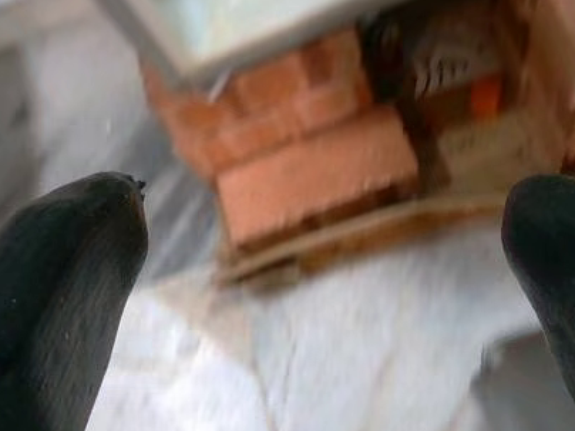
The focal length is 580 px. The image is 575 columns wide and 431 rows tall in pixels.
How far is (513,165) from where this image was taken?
0.595 metres

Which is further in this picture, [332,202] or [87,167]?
[87,167]

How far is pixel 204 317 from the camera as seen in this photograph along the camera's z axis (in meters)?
0.644

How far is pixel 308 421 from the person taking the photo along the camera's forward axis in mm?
567

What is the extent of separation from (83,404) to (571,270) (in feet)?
0.227

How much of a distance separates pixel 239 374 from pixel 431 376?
19.1cm

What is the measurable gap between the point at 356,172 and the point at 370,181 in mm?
18

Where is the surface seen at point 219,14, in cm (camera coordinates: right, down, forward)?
(-5.7, -16.9, 47.8)

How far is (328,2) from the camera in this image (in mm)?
452

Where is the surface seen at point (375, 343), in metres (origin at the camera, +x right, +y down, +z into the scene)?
(0.085, 0.124, 0.576)

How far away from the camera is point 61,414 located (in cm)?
7.2

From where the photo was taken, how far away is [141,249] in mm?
103

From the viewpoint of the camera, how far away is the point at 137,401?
0.630 metres

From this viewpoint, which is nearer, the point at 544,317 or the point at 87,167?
the point at 544,317

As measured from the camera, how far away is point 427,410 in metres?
0.539

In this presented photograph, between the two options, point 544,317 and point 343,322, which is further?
point 343,322

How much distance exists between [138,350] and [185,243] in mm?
128

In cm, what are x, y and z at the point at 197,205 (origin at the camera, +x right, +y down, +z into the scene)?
(-10.9, -1.3, 70.6)

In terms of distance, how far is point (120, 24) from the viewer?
0.410 metres

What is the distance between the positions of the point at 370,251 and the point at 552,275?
53.0 cm

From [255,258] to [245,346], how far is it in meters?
0.094

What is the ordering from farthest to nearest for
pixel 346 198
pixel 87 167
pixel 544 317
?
pixel 87 167 → pixel 346 198 → pixel 544 317

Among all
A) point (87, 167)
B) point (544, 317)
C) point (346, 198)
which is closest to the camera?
point (544, 317)
